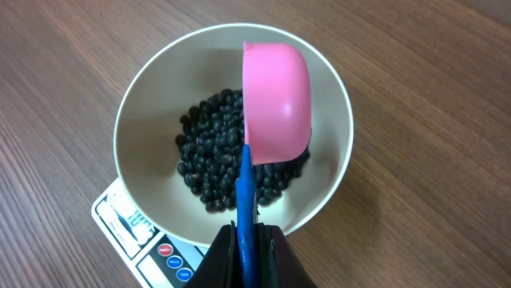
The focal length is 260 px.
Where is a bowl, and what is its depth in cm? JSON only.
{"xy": [196, 66], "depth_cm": 22.9}
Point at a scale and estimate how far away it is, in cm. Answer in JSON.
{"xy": [162, 260], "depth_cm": 23.4}
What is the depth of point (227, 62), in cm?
23.3
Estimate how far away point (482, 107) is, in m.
0.269
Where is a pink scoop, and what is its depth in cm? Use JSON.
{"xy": [277, 109], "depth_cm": 12.4}
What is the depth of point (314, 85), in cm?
20.1
